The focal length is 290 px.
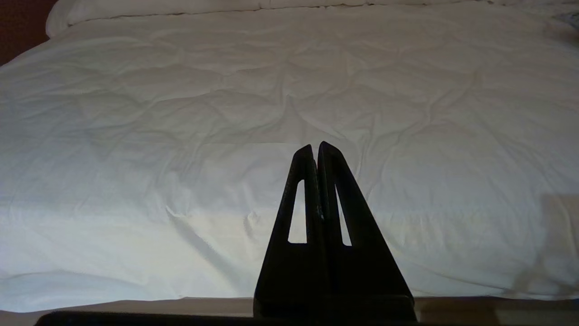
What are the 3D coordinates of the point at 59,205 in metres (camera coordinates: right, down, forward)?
(-0.367, 0.059, 0.467)

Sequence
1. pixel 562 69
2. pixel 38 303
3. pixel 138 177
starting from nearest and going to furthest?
pixel 138 177
pixel 38 303
pixel 562 69

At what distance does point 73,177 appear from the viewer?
1.589 feet

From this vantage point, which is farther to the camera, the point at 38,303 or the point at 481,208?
the point at 38,303

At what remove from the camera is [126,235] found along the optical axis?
481 millimetres

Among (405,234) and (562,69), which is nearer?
(405,234)

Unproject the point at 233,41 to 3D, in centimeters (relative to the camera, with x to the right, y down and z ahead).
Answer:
(-16.8, -38.2, 88.1)

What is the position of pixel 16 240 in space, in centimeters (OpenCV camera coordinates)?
(-47.1, 12.4, 50.7)

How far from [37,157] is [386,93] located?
683 millimetres

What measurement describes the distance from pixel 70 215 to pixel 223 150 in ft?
0.856

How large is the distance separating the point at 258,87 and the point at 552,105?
0.617m

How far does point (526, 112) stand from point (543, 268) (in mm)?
297

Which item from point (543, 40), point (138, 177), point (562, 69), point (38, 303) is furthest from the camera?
point (543, 40)

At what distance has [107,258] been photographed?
1.728 feet

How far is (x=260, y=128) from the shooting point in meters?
0.550

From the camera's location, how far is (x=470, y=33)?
0.880 m

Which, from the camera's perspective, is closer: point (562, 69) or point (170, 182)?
point (170, 182)

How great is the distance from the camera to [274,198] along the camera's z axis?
451 millimetres

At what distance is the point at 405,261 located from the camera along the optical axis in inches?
19.11

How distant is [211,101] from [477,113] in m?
0.545

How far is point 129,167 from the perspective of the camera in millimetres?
491

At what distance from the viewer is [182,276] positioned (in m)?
0.534

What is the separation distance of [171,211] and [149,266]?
5.67 inches
